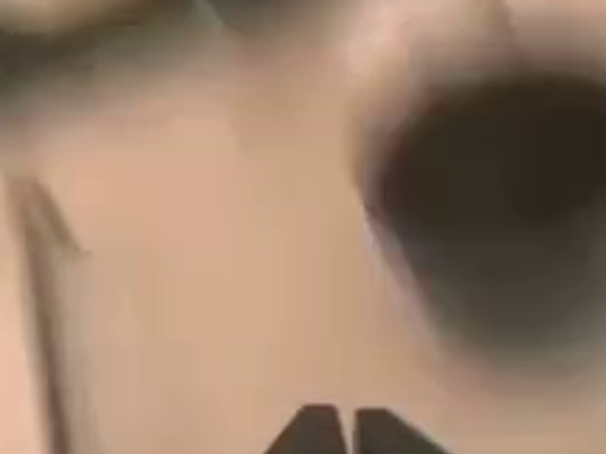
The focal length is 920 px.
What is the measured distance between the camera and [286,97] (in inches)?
26.09

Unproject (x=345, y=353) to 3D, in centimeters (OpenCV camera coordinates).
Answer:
(2.5, 7.8, 55.2)

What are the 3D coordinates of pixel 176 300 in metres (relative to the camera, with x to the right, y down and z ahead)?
(-0.086, 0.050, 0.609)

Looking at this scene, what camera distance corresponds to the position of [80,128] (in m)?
0.715

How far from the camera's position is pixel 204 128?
2.212ft

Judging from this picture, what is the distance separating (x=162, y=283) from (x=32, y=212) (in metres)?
0.136

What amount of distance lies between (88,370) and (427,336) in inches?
8.97

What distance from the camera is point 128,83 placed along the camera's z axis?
0.721 m

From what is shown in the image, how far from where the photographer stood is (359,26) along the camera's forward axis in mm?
673

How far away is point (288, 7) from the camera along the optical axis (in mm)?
704

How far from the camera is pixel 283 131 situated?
2.130 feet

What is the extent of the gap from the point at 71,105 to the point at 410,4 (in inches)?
10.84

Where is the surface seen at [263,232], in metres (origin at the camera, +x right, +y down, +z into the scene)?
(-0.028, 0.005, 0.615)

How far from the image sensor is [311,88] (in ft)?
2.163

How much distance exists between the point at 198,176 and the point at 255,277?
0.099m

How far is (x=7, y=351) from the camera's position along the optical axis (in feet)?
2.061
